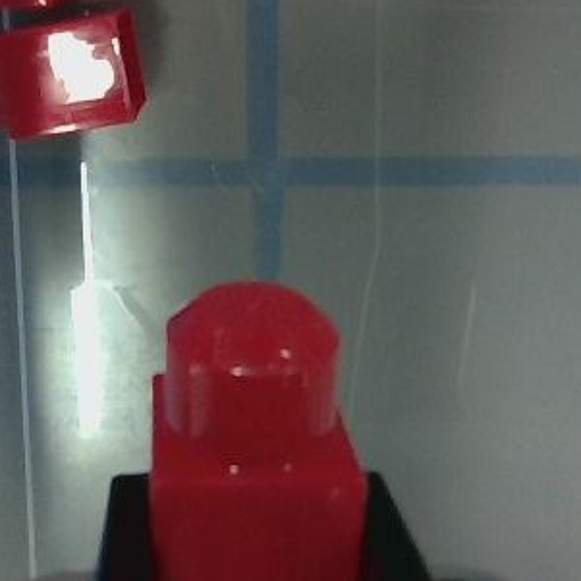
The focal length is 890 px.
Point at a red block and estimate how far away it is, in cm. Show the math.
Position in the image: (255, 473)
Edges: (151, 474), (361, 474)
Size in the image = 361 - 151 = 210 px
Physical size ≈ 3.1 cm
Depth = focal length × physical size / size in the image = 890 × 3.1 / 210 = 13.1 cm
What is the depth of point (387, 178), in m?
0.29
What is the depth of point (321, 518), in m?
0.13
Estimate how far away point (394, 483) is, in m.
0.33
